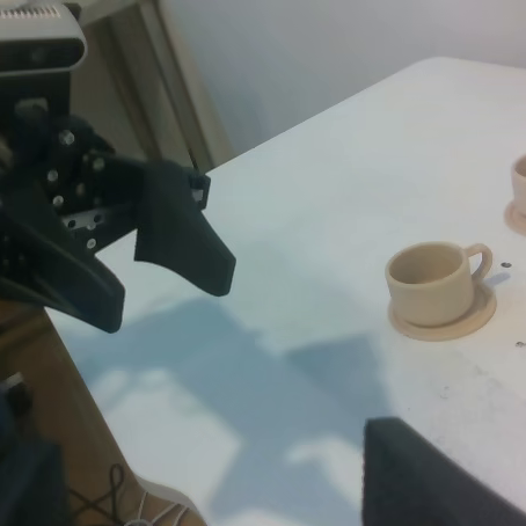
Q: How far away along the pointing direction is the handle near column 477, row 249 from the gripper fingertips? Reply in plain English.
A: Roughly 14.7 inches ahead of the tips.
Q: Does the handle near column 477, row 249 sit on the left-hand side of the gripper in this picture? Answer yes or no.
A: No.
